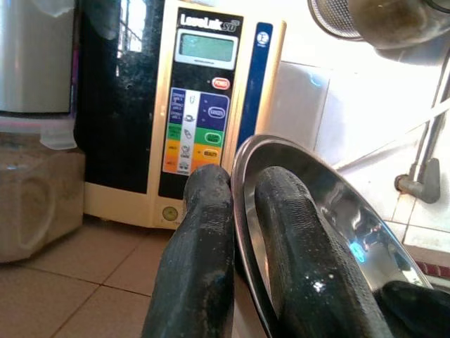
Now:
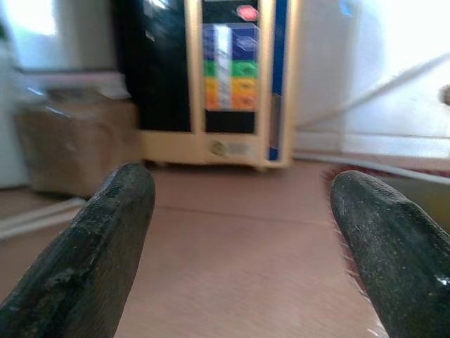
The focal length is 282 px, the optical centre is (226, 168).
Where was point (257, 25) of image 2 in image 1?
[228, 96]
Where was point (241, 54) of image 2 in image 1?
[208, 121]
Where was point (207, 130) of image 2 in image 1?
[161, 193]
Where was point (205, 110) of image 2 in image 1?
[163, 172]
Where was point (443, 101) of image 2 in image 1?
[394, 188]
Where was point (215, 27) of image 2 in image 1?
[185, 90]
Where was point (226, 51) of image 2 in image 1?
[193, 116]
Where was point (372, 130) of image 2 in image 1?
hidden
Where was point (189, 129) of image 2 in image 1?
[143, 189]
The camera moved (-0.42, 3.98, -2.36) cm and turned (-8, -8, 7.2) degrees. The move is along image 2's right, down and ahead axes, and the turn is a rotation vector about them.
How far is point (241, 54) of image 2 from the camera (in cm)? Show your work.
Same point in image 1: (208, 121)
Lens distortion: small
Without the rotation = (208, 121) rotated by (8, 8, -7.2) degrees = (239, 80)
Shift in y = 80 - 54 = 26 px
Pixels from centre = 80 - 168 = -88 px
Depth = (focal length × move down - pixels from centre × move ahead) / shift = (282 × 3.98 - (-88) × (-2.36)) / 26 = (1122.36 - 207.68) / 26 = 914.68 / 26 = 35.2 cm
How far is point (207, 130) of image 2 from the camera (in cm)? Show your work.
Same point in image 1: (161, 193)
Lens distortion: small
Without the rotation = (161, 193) rotated by (8, 8, -7.2) degrees = (203, 159)
Shift in y = 159 - 130 = 29 px
Pixels from centre = 159 - 168 = -9 px
Depth = (focal length × move down - pixels from centre × move ahead) / shift = (282 × 3.98 - (-9) × (-2.36)) / 29 = (1122.36 - 21.24) / 29 = 1101.12 / 29 = 38.0 cm
